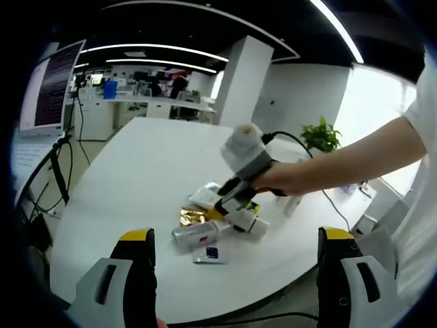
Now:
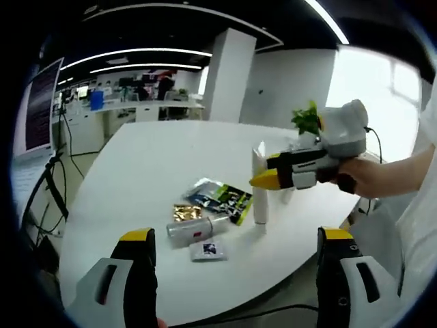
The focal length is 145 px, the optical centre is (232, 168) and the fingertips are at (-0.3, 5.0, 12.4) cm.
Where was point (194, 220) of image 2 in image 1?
[200, 225]
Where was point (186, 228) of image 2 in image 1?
[192, 233]
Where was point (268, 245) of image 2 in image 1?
[269, 254]
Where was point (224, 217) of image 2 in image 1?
[230, 224]
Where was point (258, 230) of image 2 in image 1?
[261, 240]
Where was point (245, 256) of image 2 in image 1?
[246, 262]
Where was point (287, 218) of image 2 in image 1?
[290, 230]
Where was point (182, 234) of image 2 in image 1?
[188, 238]
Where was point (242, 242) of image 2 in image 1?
[244, 248]
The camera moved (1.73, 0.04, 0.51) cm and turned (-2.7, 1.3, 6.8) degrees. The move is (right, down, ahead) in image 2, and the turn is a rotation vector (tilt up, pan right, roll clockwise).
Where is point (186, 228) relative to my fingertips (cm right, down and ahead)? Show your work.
In image 1: (192, 233)
Lens distortion: too large to triangulate
Estimated depth ≈ 22.5 cm
Right of the camera ≈ -7.9 cm
Down from the camera ≈ 10.3 cm
From the fingertips = (right, down, depth) − fingertips = (-7.9, 10.3, 22.5) − (-0.3, 5.0, 12.4) = (-7.6, 5.3, 10.1) cm
Between the fingers? no
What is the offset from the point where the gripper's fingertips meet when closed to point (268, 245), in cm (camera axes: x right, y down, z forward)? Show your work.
In image 1: (269, 254)
Lens distortion: too large to triangulate
Estimated depth ≈ 25.4 cm
Right of the camera ≈ 7.2 cm
Down from the camera ≈ 15.4 cm
From the fingertips = (right, down, depth) − fingertips = (7.2, 15.4, 25.4) − (-0.3, 5.0, 12.4) = (7.5, 10.4, 13.0) cm
Between the fingers? no
